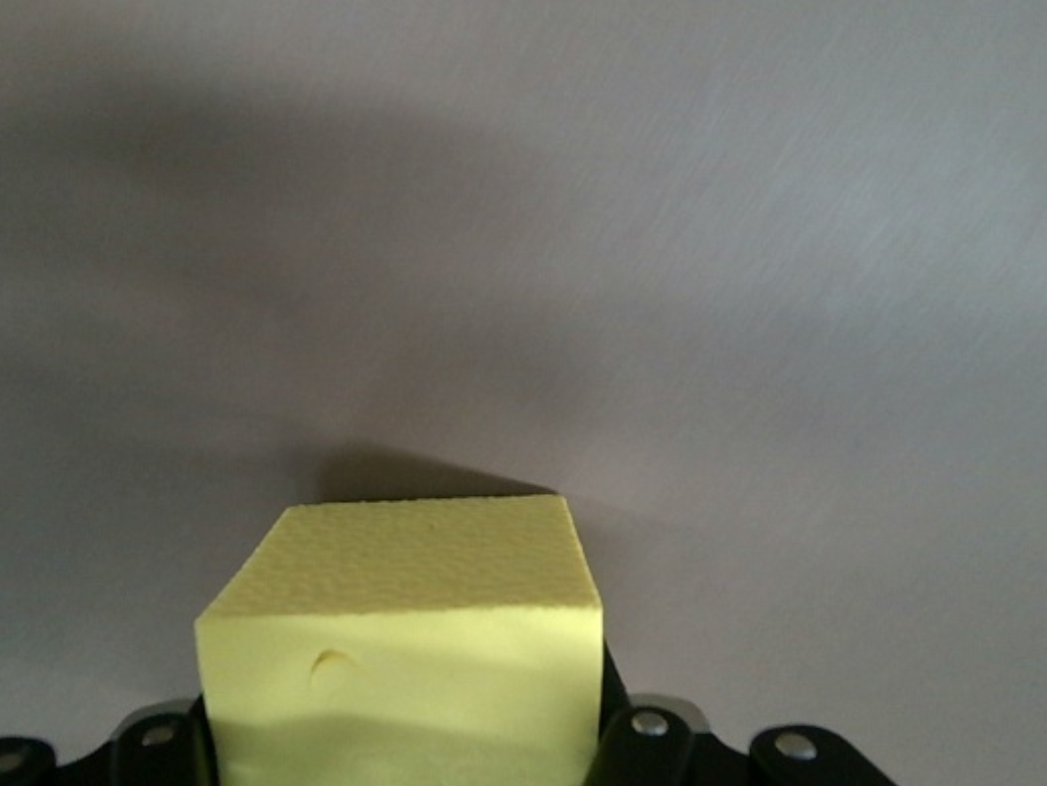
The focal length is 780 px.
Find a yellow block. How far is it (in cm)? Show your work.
Position in the image: (400, 654)
Edges: (204, 685), (599, 667)
Span in pixels = √((599 - 204)² + (685 - 667)²) = 395 px
True span ≈ 5.7 cm
Depth = focal length · true span / span in pixels = 780 · 5.7 / 395 = 11.3 cm
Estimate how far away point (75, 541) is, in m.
0.175
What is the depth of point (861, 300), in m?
0.159
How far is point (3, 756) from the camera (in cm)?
10.5
